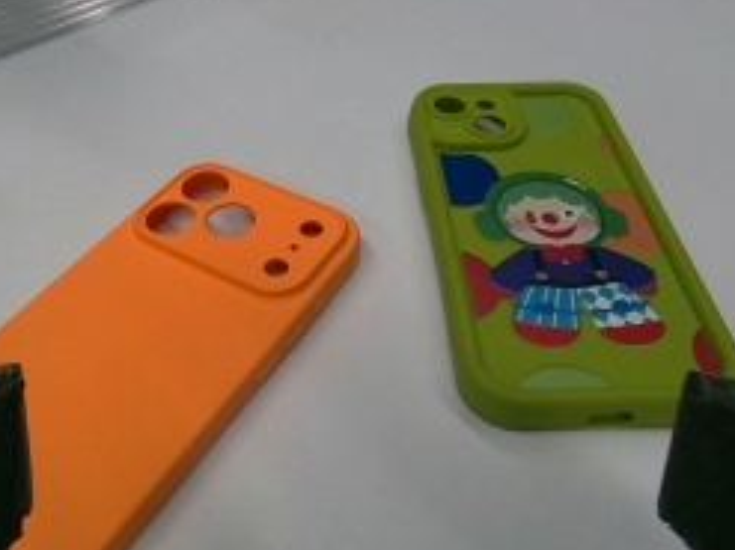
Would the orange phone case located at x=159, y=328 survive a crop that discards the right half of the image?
Yes.
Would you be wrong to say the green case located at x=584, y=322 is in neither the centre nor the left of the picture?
No.
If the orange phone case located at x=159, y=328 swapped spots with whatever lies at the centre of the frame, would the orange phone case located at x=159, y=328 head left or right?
Right.
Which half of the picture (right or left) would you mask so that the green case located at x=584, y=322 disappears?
Right.
